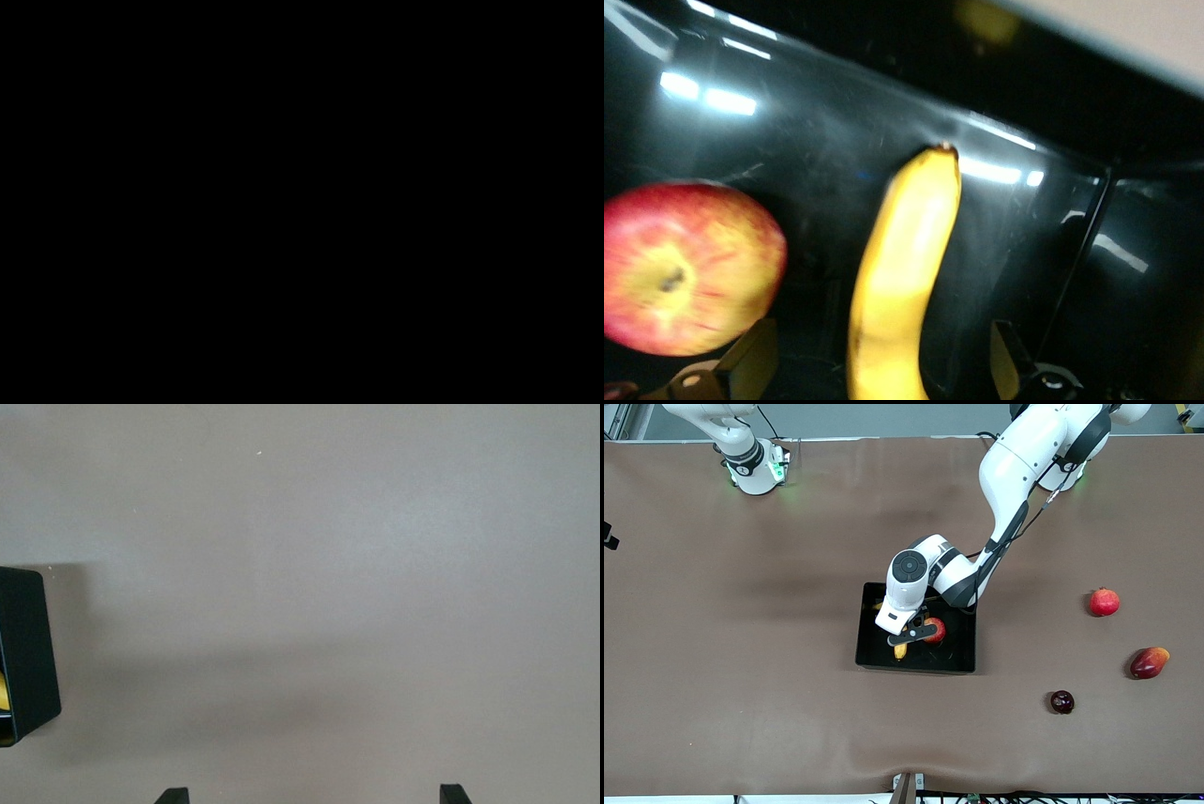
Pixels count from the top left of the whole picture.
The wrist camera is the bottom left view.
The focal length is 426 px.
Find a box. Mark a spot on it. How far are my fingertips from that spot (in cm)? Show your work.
Where the fingertips would meet: at (316, 793), depth ≈ 16.4 cm
Box: at (24, 655), depth ≈ 56.9 cm
Ahead = object depth − fingertip depth = 56.9 − 16.4 = 40.5 cm
Right of the fingertips ≈ -42.2 cm
Down from the fingertips ≈ -3.8 cm
Straight-line distance = √(ahead² + right² + down²) = √(40.5² + (-42.2)² + (-3.8)²) = 58.6 cm
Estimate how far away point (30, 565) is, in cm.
62.0
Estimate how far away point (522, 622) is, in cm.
61.4
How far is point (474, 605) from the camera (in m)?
0.61
